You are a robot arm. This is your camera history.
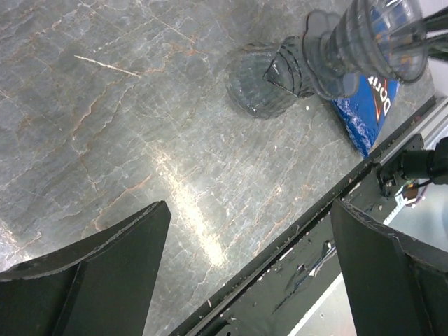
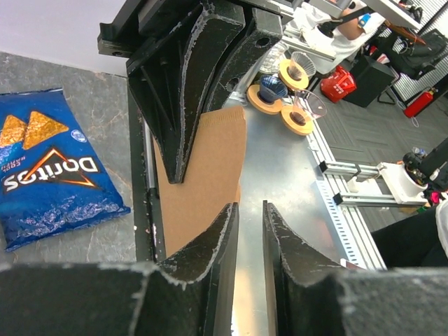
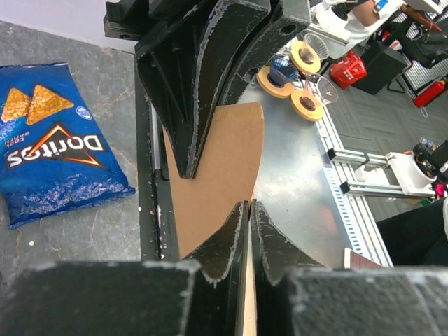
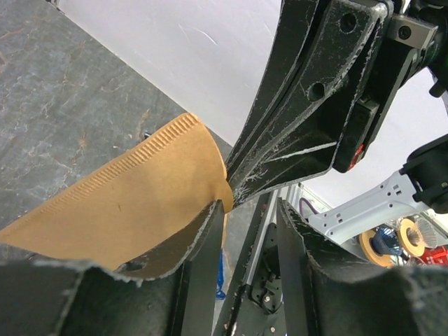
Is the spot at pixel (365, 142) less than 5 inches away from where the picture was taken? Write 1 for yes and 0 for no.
0
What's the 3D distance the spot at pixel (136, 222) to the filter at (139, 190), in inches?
1 inch
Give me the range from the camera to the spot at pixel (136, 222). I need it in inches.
7 inches
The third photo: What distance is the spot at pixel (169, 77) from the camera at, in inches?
7 inches
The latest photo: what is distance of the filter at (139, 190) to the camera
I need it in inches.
7 inches
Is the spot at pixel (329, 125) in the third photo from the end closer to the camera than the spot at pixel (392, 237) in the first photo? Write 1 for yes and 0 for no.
0
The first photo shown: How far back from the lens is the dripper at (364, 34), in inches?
9 inches
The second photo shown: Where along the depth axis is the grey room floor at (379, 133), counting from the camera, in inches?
119 inches
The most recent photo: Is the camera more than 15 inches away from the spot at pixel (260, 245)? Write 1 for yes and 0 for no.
1
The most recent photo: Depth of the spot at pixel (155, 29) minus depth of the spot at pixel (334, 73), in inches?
24 inches
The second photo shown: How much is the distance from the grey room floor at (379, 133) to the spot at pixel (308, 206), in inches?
106 inches
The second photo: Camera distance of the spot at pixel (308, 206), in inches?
30 inches
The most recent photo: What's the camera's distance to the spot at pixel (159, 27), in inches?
29 inches
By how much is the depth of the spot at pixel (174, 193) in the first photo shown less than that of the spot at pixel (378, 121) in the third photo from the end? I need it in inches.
111 inches
